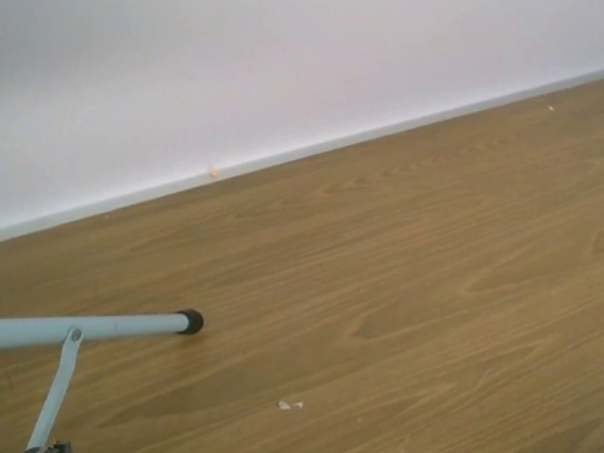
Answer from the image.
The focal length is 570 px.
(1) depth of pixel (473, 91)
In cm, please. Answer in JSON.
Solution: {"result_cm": 70.4}
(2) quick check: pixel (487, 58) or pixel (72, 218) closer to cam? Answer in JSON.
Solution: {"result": "pixel (72, 218)"}
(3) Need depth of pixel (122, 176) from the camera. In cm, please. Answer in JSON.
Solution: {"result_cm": 56.2}
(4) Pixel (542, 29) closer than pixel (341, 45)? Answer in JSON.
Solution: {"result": false}
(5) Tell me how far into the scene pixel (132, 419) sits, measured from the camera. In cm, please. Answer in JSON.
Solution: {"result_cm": 38.3}
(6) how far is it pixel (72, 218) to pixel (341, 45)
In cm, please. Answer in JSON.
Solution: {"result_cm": 30.8}
